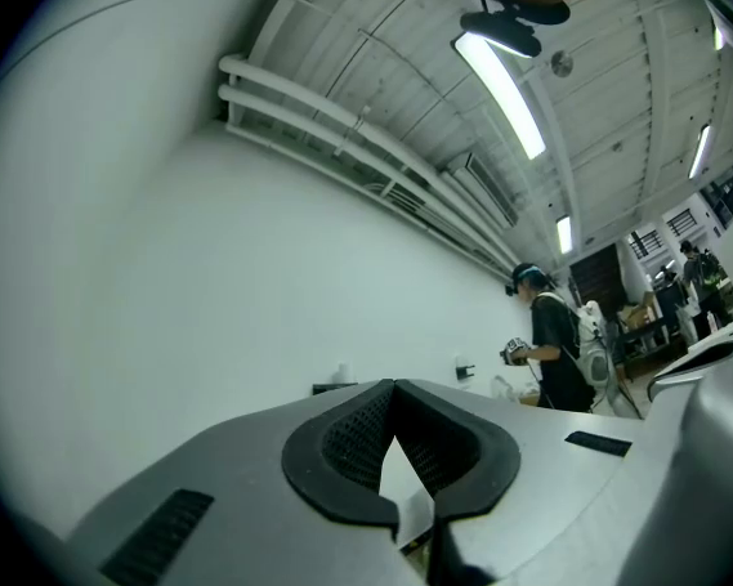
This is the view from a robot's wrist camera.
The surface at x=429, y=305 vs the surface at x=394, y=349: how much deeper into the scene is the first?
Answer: Around 0.3 metres deeper.
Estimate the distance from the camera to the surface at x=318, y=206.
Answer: Estimated at 1.1 metres.
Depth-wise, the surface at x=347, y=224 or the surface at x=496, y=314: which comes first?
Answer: Closer: the surface at x=347, y=224
